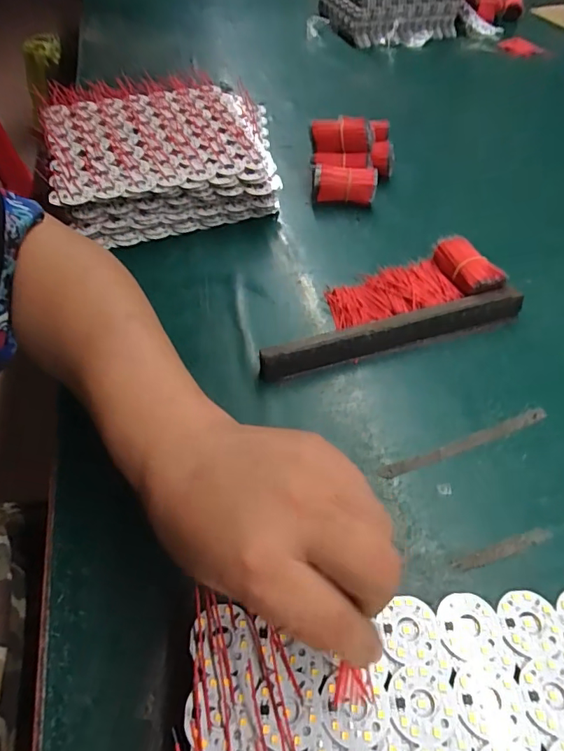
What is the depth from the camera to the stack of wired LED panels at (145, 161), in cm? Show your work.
Opposite edges: (44, 178), (279, 176)
Physical size parallel to the image plane ≈ 27.7 cm
Apparent size = √((279 − 44)² + (178 − 176)²) = 235 px
Focal length ≈ 490 px
Depth = focal length × physical size ÷ apparent size = 490 × 27.7 ÷ 235 = 57.8 cm
